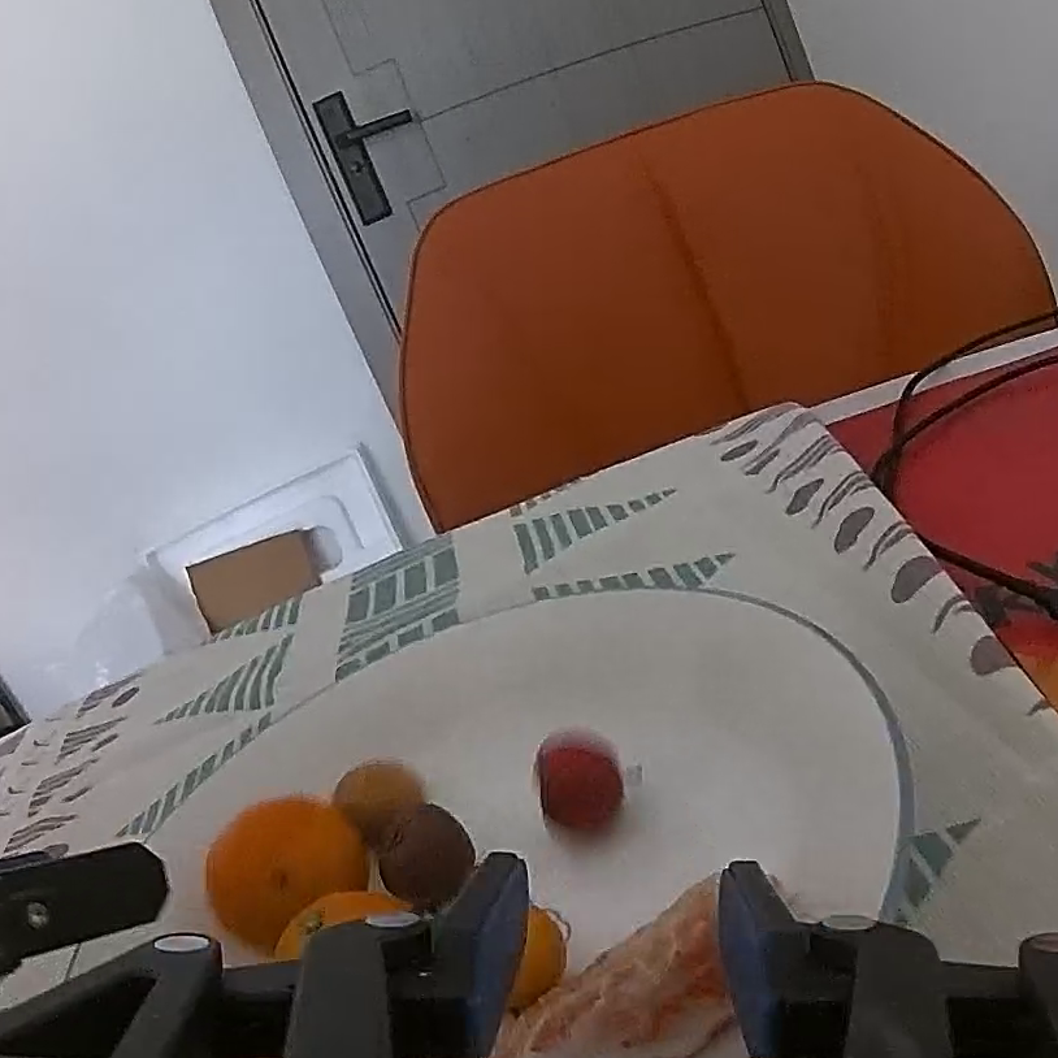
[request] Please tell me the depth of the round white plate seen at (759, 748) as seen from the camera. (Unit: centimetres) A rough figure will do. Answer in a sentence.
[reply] The estimated depth of the round white plate seen at (759, 748) from the camera is 22 centimetres.
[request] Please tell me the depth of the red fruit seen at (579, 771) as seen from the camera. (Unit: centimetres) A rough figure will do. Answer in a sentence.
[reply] The estimated depth of the red fruit seen at (579, 771) from the camera is 23 centimetres.
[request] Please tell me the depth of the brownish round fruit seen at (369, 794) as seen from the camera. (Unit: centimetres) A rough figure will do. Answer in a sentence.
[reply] The estimated depth of the brownish round fruit seen at (369, 794) from the camera is 25 centimetres.
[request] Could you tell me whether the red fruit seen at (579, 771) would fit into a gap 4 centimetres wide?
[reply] Yes.
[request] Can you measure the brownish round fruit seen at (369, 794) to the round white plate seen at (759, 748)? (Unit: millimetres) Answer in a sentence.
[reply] A straight line from the brownish round fruit seen at (369, 794) to the round white plate seen at (759, 748) would be 102 millimetres long.
